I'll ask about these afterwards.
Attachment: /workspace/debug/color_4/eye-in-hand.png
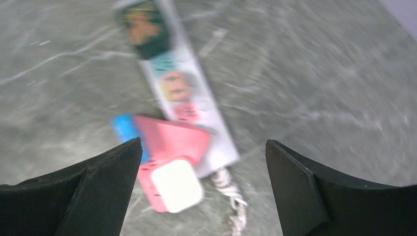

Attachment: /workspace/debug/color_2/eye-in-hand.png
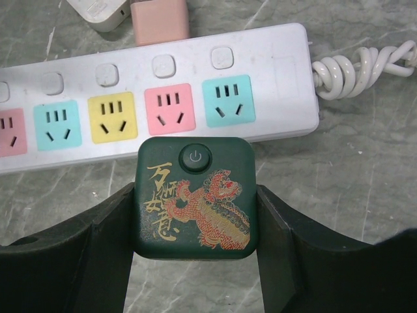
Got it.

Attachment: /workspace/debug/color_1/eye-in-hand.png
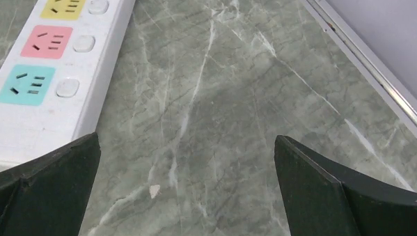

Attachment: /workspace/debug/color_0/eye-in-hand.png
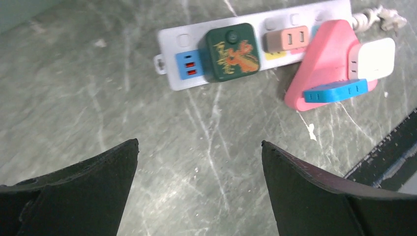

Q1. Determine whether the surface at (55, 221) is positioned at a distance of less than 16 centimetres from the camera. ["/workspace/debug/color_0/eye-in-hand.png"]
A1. Yes.

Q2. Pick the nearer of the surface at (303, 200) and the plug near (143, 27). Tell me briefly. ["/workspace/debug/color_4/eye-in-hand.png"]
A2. The surface at (303, 200) is in front.

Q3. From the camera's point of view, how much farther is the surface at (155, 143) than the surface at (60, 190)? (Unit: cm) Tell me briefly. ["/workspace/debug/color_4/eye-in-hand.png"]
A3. I'd say 22.8 centimetres.

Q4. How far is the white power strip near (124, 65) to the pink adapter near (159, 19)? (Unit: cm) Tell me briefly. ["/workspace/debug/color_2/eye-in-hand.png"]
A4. I'd say 4.3 centimetres.

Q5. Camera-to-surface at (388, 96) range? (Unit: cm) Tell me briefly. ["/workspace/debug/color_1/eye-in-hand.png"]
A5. 25.1 centimetres or so.

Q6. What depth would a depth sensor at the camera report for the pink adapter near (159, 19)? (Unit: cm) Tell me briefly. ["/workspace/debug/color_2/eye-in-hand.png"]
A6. It's 20.6 centimetres away.

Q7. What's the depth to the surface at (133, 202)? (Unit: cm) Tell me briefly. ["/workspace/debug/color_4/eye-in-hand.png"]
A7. I'd say 34.8 centimetres.

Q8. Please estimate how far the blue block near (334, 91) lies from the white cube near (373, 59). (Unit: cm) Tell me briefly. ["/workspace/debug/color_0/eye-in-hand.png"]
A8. They're about 10.8 centimetres apart.

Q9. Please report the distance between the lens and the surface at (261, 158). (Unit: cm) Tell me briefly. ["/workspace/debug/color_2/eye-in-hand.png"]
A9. 22.7 centimetres from the camera.

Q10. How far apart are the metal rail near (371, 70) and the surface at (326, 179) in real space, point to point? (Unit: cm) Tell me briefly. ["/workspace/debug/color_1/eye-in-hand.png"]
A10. 21.1 centimetres or so.

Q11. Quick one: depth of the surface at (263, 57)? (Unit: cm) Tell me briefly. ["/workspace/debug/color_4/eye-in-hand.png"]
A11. I'd say 38.9 centimetres.

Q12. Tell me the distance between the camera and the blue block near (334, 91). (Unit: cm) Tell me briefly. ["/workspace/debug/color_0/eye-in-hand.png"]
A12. Roughly 24.9 centimetres from the viewpoint.

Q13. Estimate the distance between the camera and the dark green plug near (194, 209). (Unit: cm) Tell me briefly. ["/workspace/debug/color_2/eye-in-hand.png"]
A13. I'd estimate 12.6 centimetres.

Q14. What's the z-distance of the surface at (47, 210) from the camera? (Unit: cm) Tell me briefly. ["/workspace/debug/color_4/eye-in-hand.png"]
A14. 6.5 centimetres, roughly.

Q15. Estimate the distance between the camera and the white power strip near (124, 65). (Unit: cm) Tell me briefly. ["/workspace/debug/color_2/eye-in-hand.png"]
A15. I'd estimate 20.3 centimetres.

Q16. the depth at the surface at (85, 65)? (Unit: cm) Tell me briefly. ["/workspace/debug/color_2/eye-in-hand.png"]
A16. About 20.5 centimetres.

